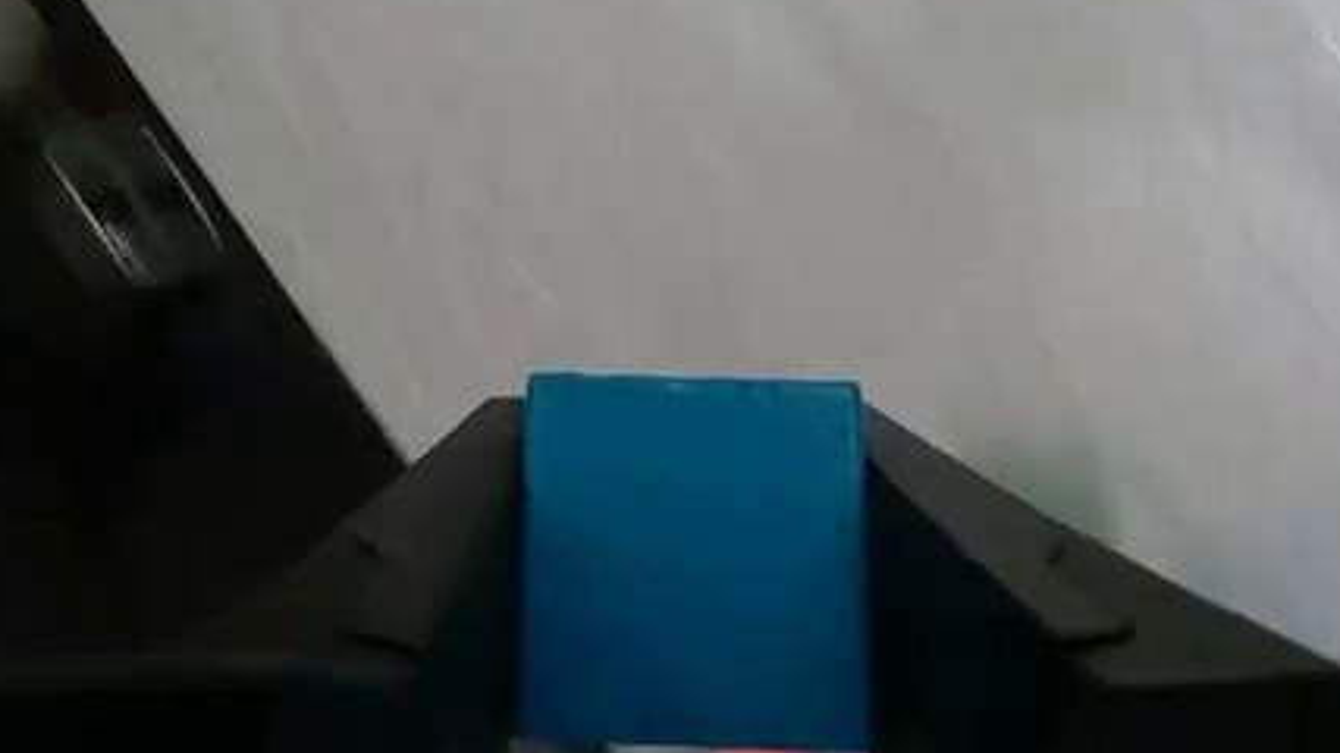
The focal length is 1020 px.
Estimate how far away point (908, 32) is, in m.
0.28
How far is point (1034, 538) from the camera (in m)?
0.07
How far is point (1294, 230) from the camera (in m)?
0.25
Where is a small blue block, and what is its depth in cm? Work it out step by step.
Pixel: (691, 553)
Edge pixels: (693, 743), (698, 376)
Size in pixels = √((698 - 693)² + (743 - 376)²) = 367 px
Physical size ≈ 3.1 cm
Depth = focal length × physical size / size in pixels = 1020 × 3.1 / 367 = 8.6 cm
